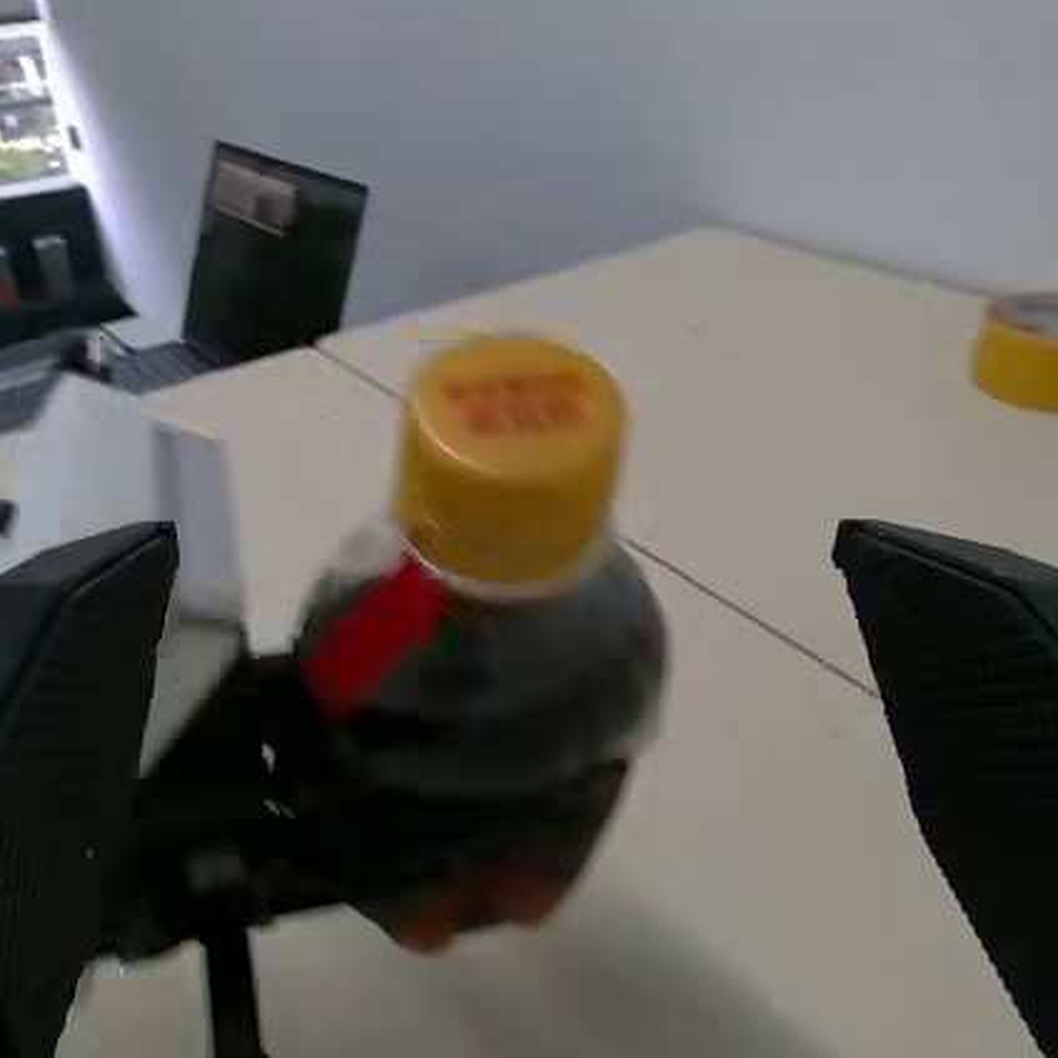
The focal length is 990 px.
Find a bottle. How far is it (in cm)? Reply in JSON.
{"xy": [482, 645], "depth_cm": 12.5}
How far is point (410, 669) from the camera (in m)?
0.127
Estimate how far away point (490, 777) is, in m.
0.137
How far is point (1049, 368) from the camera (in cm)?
51.6
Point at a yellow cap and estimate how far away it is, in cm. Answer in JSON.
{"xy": [510, 460], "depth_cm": 10.4}
